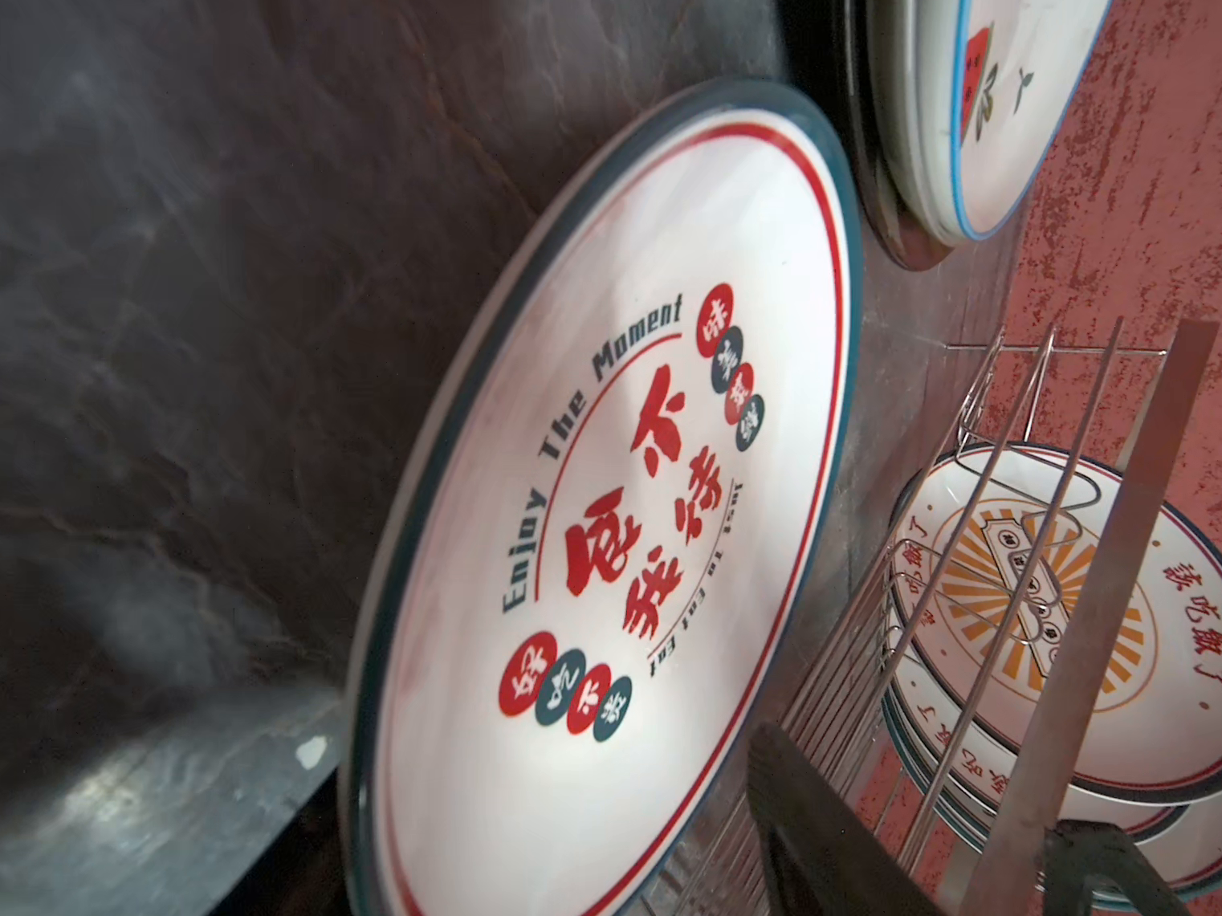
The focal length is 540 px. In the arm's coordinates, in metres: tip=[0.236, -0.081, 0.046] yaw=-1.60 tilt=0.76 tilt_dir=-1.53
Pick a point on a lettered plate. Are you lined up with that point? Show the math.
Lettered plate: at (1207, 844)
Going straight down, the gripper lands at: (487, 679)
Error right in the picture: about 0.341 m
Error up in the picture: about -0.227 m
Picture right, in the arm's axes = (cos(yaw), sin(yaw)) = (cos(-1.60), sin(-1.60)) = (-0.029, -1.000)
Picture up, in the arm's axes = (-sin(yaw), cos(yaw)) = (1.000, -0.029)
Move = error right * picture right + error up * picture up = 0.341 * (-0.029, -1.000) + (-0.227) * (1.000, -0.029) = (-0.237, -0.334) m
Goal = tip + move = (0.236, -0.081) + (-0.237, -0.334) = (-0.001, -0.415) m
Distance to move = sqrt((-0.237)^2 + (-0.334)^2) = 0.410 m
Lined up (within 0.02 m)? 0.410 >= 0.02, so no
